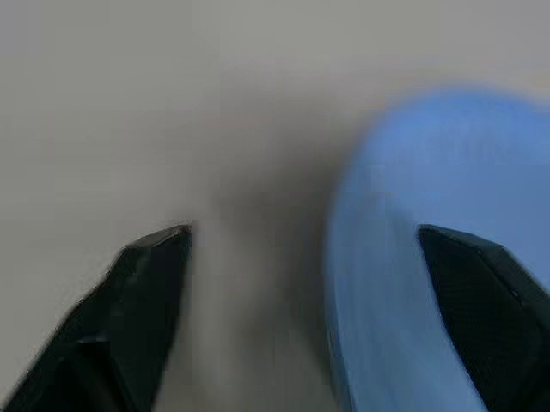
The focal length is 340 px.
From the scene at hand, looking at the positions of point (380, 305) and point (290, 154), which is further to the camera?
point (290, 154)

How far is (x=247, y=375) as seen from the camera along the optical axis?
0.298 feet

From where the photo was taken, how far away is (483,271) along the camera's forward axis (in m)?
0.071

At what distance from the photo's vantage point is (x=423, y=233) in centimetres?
9.7

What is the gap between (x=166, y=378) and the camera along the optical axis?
0.086m

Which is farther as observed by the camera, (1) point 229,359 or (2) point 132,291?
(1) point 229,359

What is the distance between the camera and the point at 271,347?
95 millimetres

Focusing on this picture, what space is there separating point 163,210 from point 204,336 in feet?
0.129

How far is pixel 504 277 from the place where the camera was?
0.066m

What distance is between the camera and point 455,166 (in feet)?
0.453

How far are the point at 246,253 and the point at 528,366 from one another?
72 mm

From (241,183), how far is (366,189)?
4.3 centimetres

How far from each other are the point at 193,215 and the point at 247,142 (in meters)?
0.035

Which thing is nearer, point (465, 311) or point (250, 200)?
point (465, 311)

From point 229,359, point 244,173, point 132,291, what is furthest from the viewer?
point 244,173

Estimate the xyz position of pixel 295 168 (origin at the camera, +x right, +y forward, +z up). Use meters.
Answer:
(0.007, 0.121, 0.014)

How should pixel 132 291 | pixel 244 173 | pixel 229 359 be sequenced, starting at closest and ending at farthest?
pixel 132 291 → pixel 229 359 → pixel 244 173

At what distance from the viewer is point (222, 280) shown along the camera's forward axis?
0.100 meters

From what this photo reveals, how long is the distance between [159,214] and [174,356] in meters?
0.041

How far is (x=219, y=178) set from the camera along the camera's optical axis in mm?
113

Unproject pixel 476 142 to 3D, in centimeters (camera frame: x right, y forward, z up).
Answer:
(8.7, 14.5, 2.8)

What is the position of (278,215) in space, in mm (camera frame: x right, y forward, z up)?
(1, 112, -3)

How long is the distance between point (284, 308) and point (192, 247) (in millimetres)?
33
